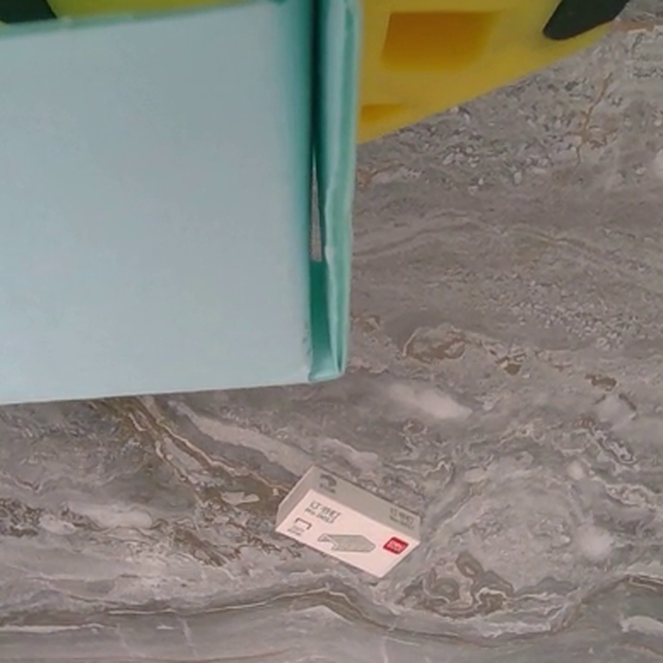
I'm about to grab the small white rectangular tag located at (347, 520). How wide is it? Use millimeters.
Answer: 33
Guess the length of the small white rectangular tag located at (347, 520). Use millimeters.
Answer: 58
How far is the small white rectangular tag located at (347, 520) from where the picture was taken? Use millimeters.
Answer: 277
